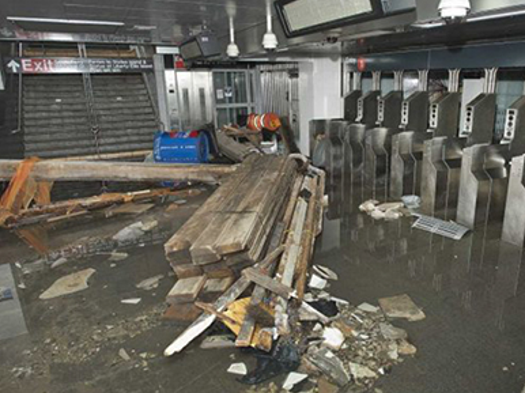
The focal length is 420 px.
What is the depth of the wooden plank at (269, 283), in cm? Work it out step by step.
Edges: (244, 269), (296, 297)
Actual size ≈ 46.3 cm
Apparent size = √((296 − 244)² + (297 − 269)²) = 59 px
Depth = focal length × actual size / apparent size = 420 × 46.3 / 59 = 329.6 cm
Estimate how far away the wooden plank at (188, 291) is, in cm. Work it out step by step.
Edges: (166, 301), (206, 278)
Actual size ≈ 38.2 cm
Apparent size = √((206 − 166)² + (301 − 278)²) = 46 px
Depth = focal length × actual size / apparent size = 420 × 38.2 / 46 = 348.8 cm
